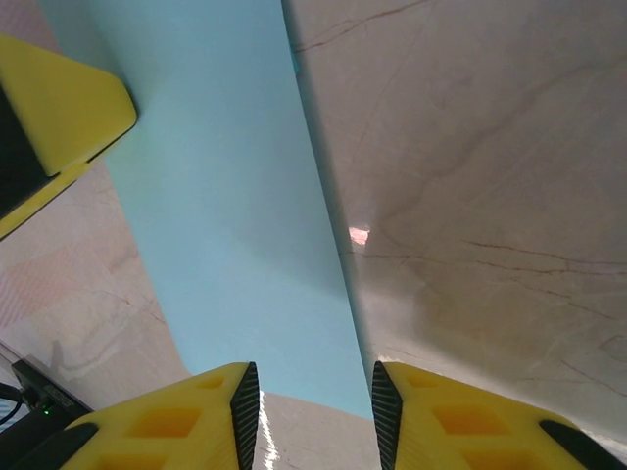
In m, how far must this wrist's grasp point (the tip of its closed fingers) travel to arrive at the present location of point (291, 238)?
0.04

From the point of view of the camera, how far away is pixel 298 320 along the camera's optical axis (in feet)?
0.41

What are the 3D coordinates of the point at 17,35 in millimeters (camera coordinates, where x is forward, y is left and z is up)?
(149, 114, 78)

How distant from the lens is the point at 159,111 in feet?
0.40

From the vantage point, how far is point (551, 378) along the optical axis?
8.5 centimetres

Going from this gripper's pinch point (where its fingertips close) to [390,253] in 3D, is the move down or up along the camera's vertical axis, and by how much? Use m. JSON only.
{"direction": "up", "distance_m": 0.031}

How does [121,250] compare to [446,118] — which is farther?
[121,250]

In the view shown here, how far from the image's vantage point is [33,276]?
0.26 meters

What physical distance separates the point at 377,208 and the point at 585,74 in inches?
1.80

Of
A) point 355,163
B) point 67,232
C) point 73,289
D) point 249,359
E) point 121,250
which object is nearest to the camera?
point 355,163

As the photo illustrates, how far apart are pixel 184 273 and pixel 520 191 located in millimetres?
122

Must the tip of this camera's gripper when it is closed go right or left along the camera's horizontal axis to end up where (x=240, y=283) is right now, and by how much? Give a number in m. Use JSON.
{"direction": "left", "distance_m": 0.025}

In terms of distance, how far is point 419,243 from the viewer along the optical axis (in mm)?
90

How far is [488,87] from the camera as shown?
0.07 m

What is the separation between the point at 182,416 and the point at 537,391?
78 millimetres

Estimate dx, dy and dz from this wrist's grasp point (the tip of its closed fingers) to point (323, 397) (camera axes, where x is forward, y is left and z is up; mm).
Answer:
(41, -4, -21)

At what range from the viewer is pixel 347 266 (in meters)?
0.10

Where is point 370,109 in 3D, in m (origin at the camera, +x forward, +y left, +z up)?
(0.083, -0.013, 0.027)

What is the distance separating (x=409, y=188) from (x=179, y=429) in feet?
0.22

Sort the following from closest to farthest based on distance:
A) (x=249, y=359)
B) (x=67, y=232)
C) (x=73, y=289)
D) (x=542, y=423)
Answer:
(x=542, y=423)
(x=249, y=359)
(x=67, y=232)
(x=73, y=289)

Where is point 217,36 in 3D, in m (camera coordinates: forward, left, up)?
(0.097, 0.023, 0.051)

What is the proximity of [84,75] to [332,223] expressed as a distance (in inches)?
3.21

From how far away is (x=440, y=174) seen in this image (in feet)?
0.26

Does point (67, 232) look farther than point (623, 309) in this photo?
Yes

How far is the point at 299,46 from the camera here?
3.38 inches

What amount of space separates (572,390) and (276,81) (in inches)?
3.82

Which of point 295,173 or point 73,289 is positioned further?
point 73,289
